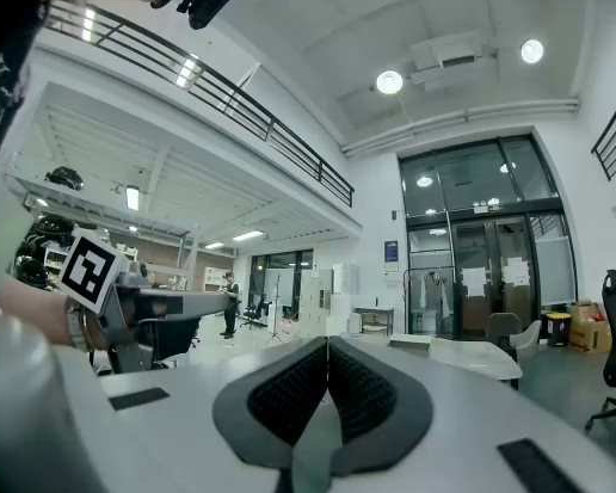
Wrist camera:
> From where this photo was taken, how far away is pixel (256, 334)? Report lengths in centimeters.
431.4 cm
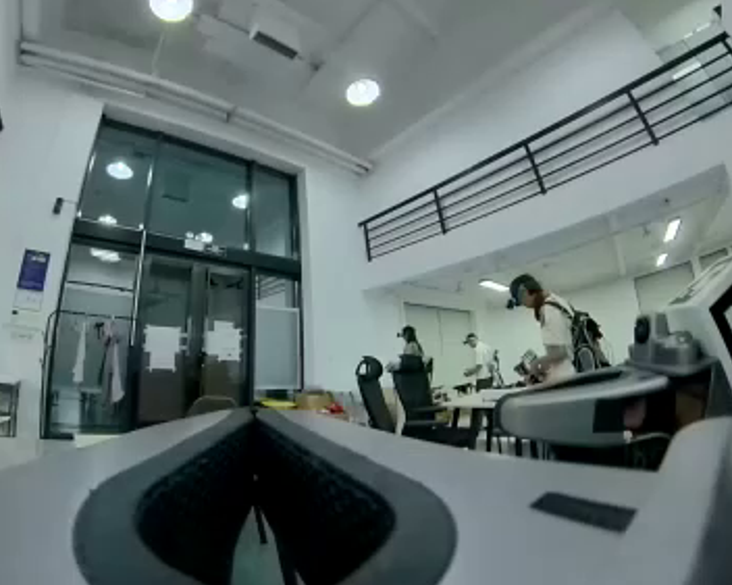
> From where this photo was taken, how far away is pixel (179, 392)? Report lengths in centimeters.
323.6 cm
